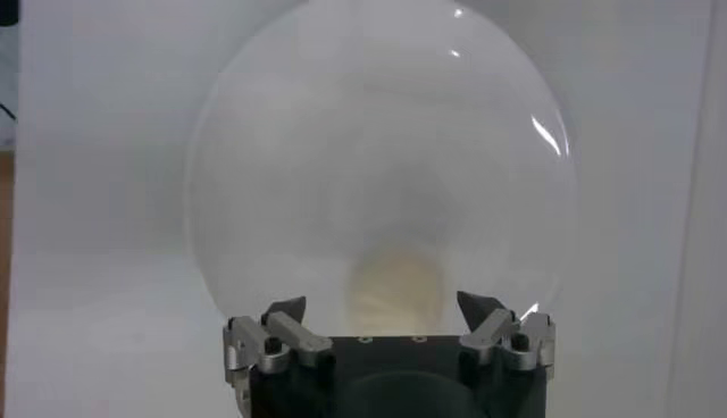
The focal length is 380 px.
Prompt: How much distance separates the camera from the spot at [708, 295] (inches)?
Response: Close to 15.1 in.

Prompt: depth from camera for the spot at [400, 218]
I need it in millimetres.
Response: 311 mm or so.

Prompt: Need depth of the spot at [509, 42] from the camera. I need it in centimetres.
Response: Maybe 29.8 cm.

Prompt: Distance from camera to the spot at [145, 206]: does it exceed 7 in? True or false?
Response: True

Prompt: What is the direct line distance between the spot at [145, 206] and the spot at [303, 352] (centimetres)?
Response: Just about 19.1 cm.

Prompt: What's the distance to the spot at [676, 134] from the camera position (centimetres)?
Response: Looks like 37.2 cm.

